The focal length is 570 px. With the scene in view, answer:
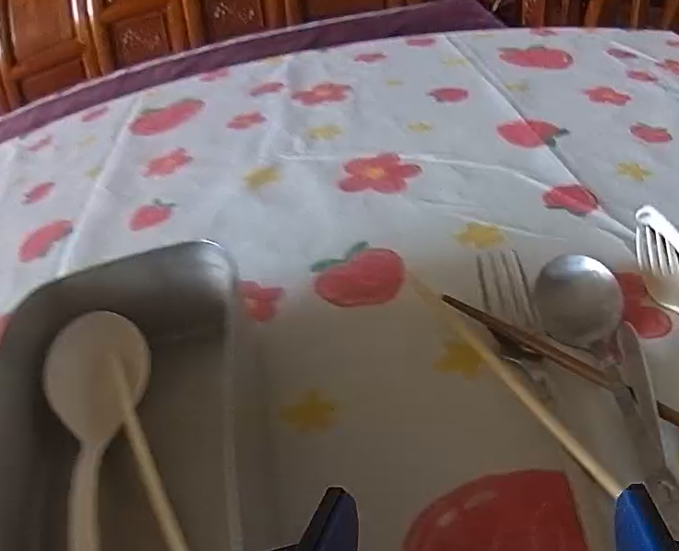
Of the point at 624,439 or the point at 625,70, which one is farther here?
the point at 625,70

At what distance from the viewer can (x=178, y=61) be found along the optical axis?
110.0 centimetres

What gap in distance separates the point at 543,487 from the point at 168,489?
0.153 metres

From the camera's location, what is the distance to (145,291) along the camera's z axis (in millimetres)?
269

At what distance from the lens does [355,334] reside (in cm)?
27.1

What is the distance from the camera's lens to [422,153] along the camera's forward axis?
0.398 meters

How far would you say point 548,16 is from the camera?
874 mm

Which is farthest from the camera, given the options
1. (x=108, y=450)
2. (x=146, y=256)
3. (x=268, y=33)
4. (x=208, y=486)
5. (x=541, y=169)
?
(x=268, y=33)

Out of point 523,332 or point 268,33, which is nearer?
point 523,332

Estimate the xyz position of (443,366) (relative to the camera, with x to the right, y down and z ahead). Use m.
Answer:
(0.046, 0.040, 0.246)

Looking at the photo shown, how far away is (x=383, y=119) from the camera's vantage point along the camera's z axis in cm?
45.0

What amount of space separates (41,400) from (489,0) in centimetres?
121.6

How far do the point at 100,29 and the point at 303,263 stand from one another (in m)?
1.139

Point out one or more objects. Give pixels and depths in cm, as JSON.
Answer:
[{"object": "pale chopstick", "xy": [518, 382], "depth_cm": 23.2}, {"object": "cream spoon", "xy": [93, 365], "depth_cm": 25.2}, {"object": "grey metal tray", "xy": [192, 275], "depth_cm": 26.3}, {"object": "metal fork", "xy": [501, 287], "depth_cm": 27.9}, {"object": "metal spoon", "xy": [578, 296], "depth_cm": 25.4}]

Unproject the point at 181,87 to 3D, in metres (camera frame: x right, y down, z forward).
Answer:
(-0.187, -0.212, 0.605)

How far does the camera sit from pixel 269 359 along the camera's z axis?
0.267 m

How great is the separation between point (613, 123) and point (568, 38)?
0.248m

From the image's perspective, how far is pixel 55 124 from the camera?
619mm
